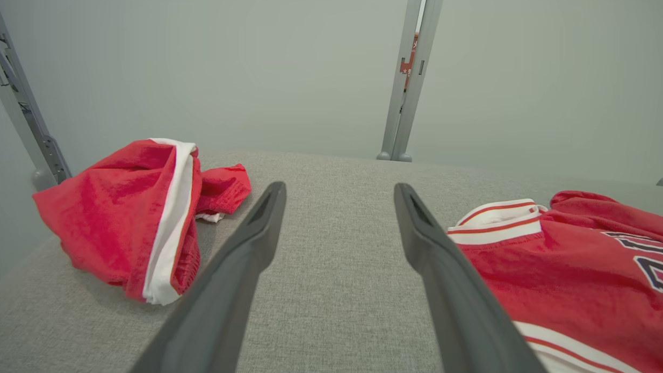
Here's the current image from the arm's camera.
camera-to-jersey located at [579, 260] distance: 7.7in
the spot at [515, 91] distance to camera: 26.6in
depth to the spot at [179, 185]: 8.2in
